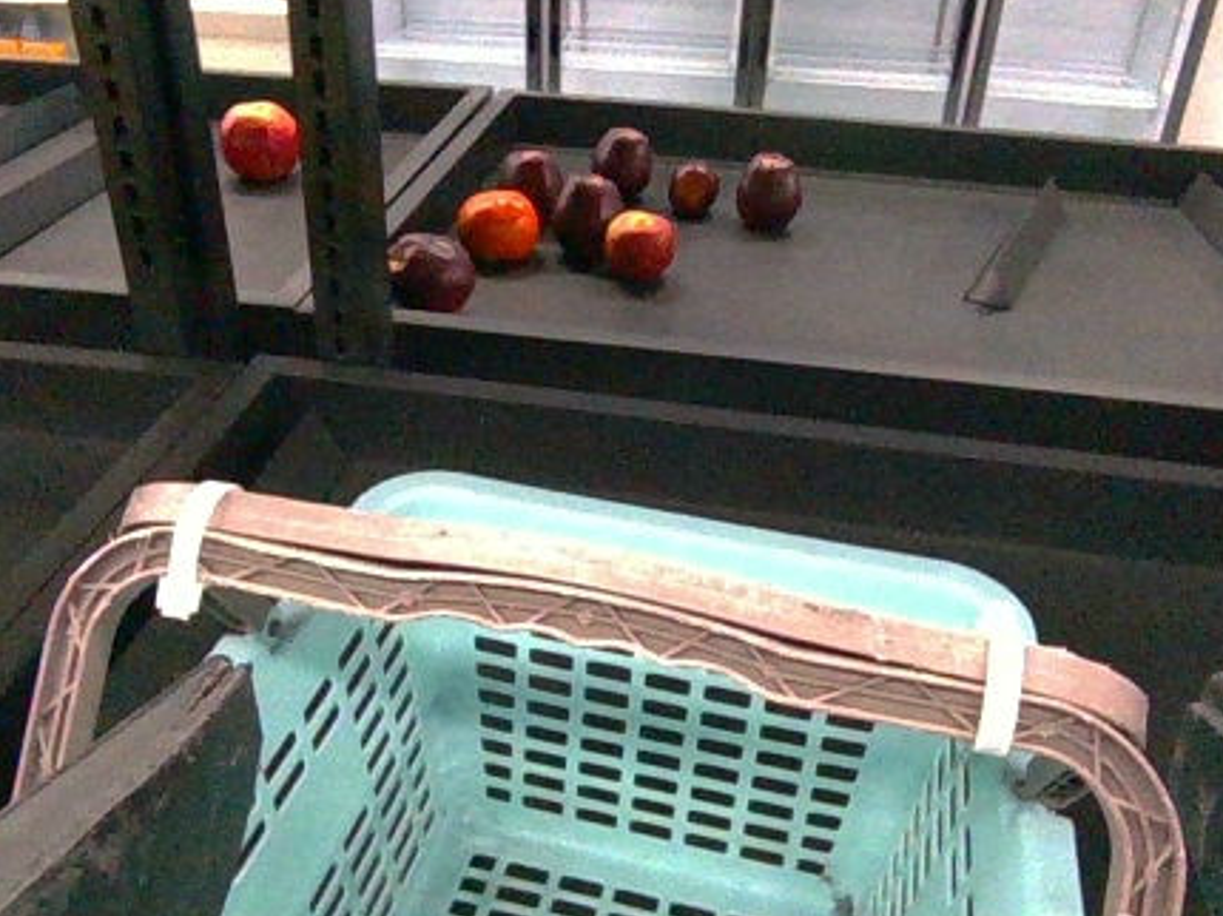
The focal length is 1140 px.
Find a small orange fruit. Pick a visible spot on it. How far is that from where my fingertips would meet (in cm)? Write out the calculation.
Where the fingertips would meet: at (709, 700), depth ≈ 10.2 cm
Small orange fruit: at (501, 229), depth ≈ 122.8 cm
Forward = object depth - fingertip depth = 122.8 - 10.2 = 112.6 cm
Right of the fingertips ≈ -12.5 cm
Down from the fingertips ≈ -27.2 cm
Straight-line distance = sqrt(forward^2 + right^2 + down^2) = sqrt(112.6^2 + (-12.5)^2 + (-27.2)^2) = 116.5 cm
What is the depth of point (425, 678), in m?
0.520
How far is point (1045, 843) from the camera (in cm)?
33.6
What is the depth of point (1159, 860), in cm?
24.8
